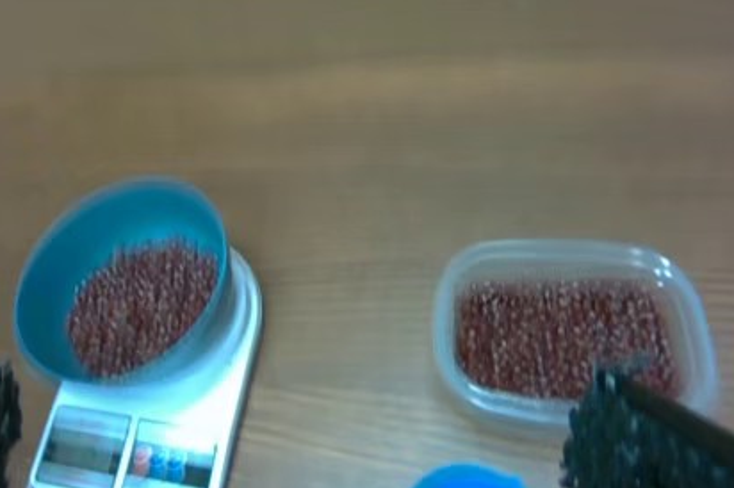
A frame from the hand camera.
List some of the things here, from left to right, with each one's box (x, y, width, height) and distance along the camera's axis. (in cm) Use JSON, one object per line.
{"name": "teal bowl", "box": [14, 178, 216, 207], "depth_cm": 48.9}
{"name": "red beans", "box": [66, 239, 151, 137], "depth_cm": 45.8}
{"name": "clear plastic container", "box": [433, 239, 287, 192], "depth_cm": 36.2}
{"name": "red beans", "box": [456, 280, 225, 119], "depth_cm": 39.6}

